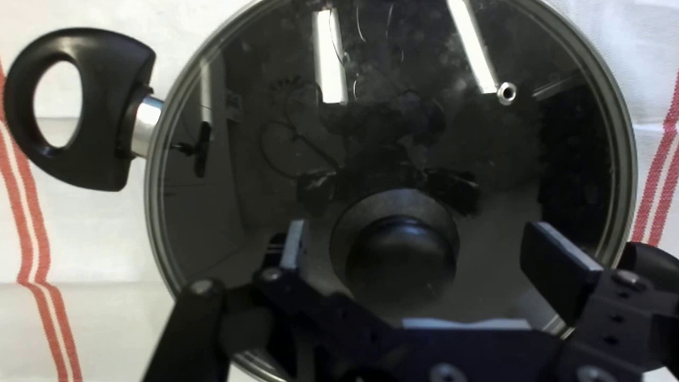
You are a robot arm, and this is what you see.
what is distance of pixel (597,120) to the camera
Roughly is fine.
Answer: Around 7 in
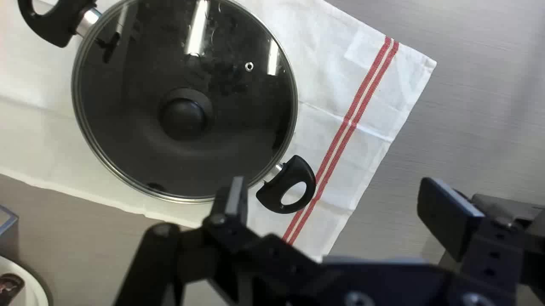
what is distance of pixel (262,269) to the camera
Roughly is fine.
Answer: Around 3 in
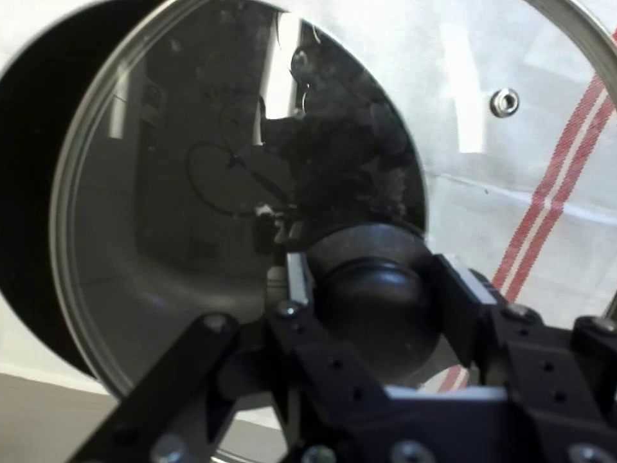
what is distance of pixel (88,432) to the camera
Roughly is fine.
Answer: Around 17 in
